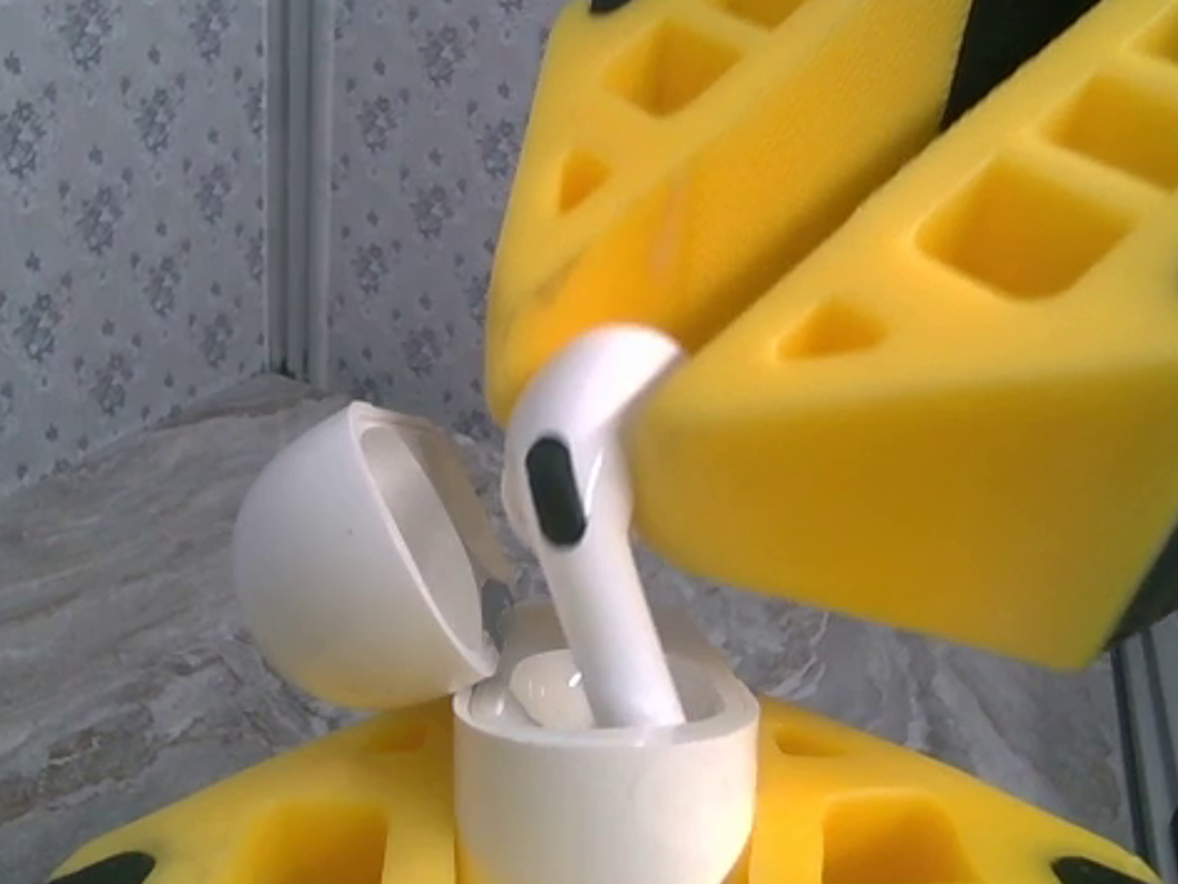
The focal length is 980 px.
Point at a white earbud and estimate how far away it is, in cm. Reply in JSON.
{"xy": [567, 488], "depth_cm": 5.8}
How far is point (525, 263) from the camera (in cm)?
6.8
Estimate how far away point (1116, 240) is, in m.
0.06
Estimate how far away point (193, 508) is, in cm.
67.0
